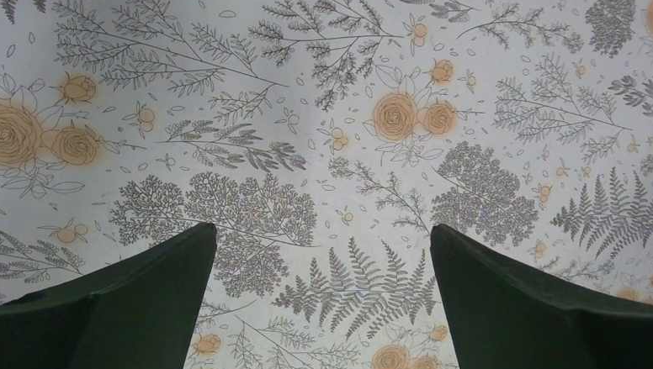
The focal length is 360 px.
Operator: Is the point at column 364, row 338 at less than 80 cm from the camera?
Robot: yes
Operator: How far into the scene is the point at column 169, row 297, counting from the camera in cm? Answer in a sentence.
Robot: The point at column 169, row 297 appears at a camera distance of 10.7 cm.
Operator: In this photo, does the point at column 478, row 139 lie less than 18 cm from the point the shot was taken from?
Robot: no
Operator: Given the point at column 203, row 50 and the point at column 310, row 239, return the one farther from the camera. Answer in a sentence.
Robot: Between the point at column 203, row 50 and the point at column 310, row 239, the greater distance from the camera belongs to the point at column 310, row 239.
